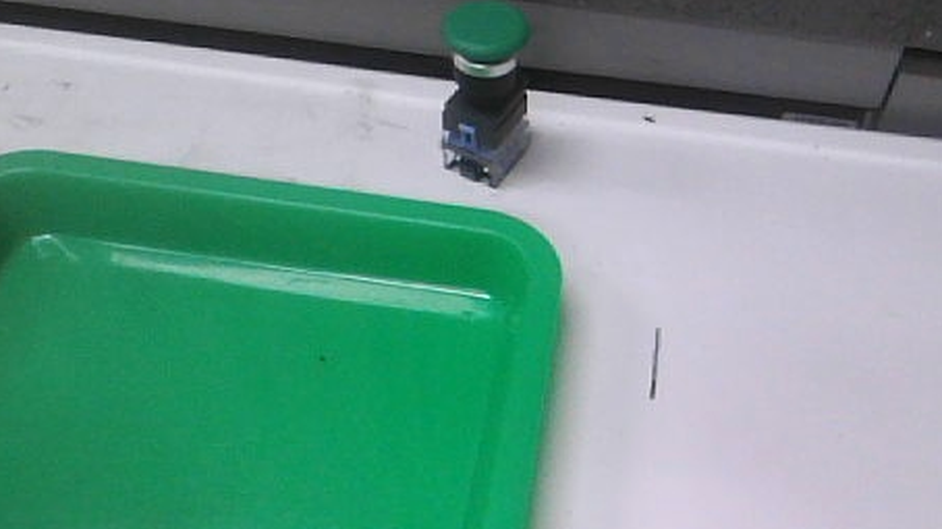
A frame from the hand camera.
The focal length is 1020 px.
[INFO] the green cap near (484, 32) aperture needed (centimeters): 3.7
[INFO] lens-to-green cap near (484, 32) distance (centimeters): 43.9
